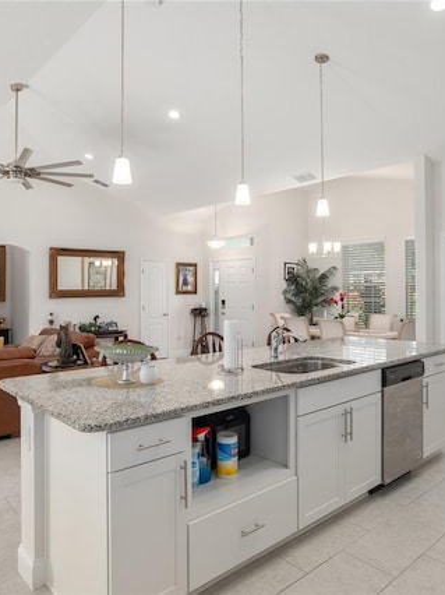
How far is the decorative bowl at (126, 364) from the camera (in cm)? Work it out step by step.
Opposite edges: (100, 352), (156, 352)
True span ~ 27.6 cm
Span in pixels = 156 - 100 = 56 px
Focal length ~ 440 px
Depth = focal length * true span / span in pixels = 440 * 27.6 / 56 = 216.9 cm
